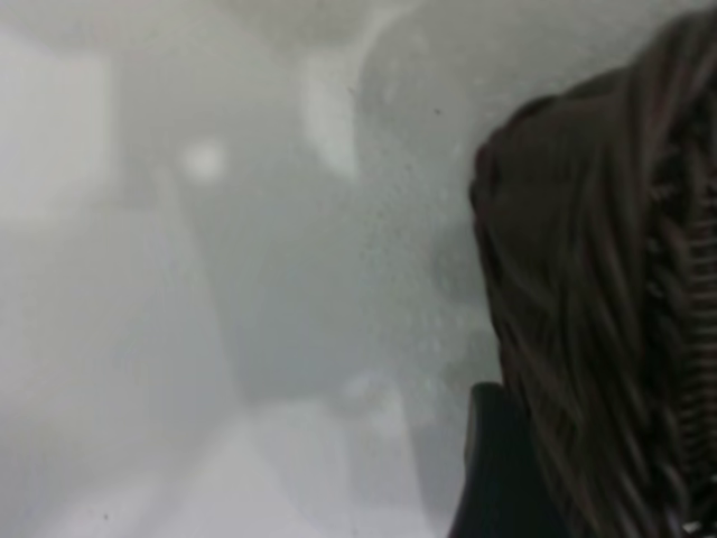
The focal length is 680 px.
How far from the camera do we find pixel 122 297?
18.9 cm

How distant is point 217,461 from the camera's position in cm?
20.8

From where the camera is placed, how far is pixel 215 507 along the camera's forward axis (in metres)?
0.211

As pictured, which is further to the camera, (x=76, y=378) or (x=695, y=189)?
(x=76, y=378)

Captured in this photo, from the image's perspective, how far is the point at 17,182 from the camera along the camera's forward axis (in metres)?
0.175

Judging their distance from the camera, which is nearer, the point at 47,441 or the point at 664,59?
the point at 664,59

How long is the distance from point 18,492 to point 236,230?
9.5cm

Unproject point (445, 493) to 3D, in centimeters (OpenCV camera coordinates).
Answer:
(2.7, 7.4, 23.5)

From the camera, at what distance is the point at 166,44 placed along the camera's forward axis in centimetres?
17.7

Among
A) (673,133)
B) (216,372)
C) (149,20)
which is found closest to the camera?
(673,133)

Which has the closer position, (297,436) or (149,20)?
(149,20)

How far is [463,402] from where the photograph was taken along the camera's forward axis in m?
0.229

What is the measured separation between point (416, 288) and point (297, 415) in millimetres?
54

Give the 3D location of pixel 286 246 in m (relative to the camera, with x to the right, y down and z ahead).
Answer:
(-0.023, -0.009, 0.199)

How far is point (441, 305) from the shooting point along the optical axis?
0.715 ft

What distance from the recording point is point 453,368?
224 millimetres

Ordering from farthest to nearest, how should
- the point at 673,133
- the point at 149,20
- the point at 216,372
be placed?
the point at 216,372 > the point at 149,20 > the point at 673,133

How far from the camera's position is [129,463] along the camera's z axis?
0.200 metres

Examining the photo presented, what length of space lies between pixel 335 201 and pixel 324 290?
27mm

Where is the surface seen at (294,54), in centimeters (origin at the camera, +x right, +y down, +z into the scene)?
(-2.0, -6.1, 18.7)

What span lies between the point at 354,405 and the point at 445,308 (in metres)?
0.042

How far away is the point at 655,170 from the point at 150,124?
12.7 centimetres

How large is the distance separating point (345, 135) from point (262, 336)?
64 mm
